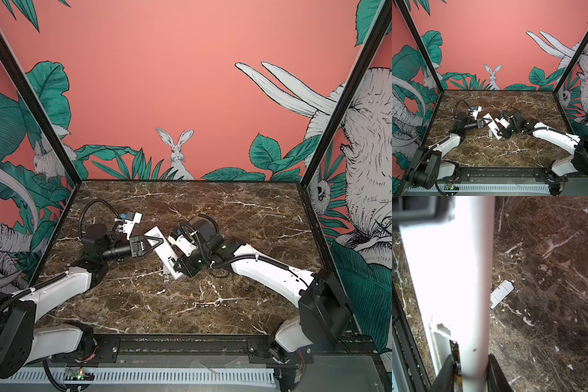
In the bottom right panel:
For my depth test, please say which of the remote control at (446, 272) and the battery at (456, 353) is the farther object. Format: JSON
Answer: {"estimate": "battery"}
Report the depth value at pixel (583, 348). Report lengths in inches. Format: JSON
Answer: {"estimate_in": 8.0}
what's the real distance the remote control at (446, 272) to the battery at (456, 353)
Report lengths in inches. Format: JSON
Answer: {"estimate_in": 2.0}
Am I right that pixel (475, 362) is closer to the camera than pixel (584, 274), or not? Format: JSON
Answer: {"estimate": true}
